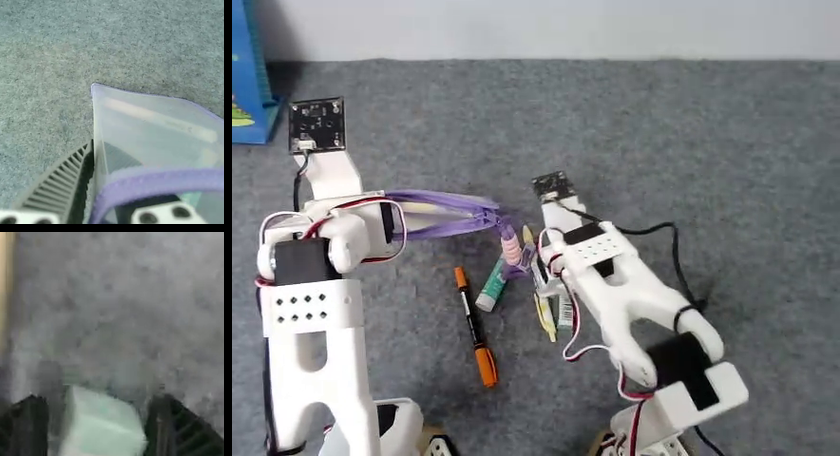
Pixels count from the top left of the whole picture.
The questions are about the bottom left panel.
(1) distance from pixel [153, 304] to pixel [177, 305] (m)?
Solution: 0.005 meters
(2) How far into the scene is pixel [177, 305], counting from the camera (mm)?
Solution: 120 millimeters
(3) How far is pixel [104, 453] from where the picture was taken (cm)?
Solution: 11.5 centimeters
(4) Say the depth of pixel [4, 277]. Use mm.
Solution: 114 millimeters
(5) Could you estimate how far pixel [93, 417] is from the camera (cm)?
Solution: 11.4 centimeters
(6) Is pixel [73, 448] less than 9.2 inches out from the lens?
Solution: yes
